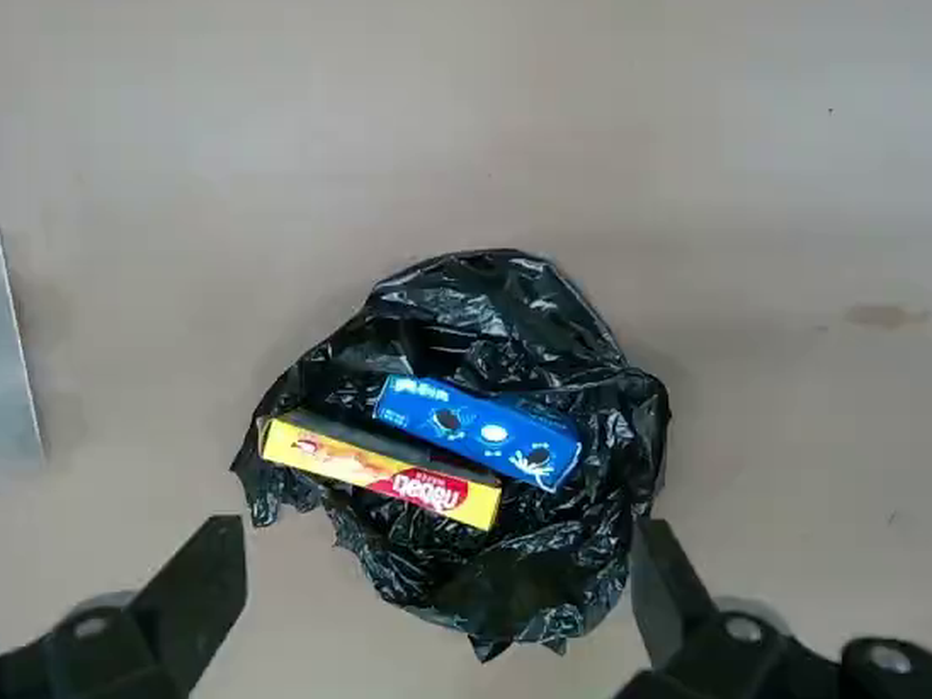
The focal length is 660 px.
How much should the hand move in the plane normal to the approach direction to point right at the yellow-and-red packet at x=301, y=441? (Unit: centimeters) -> Move 14.2 cm left and 10.1 cm down.
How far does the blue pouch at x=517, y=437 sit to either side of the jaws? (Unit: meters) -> Maybe 0.036 m right.
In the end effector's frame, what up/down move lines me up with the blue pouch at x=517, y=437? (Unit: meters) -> Move the gripper 0.107 m down.
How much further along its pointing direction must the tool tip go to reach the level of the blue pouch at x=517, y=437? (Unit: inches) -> About 15.9 in along the axis.
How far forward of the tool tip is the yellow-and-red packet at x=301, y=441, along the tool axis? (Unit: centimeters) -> About 37.3 cm.
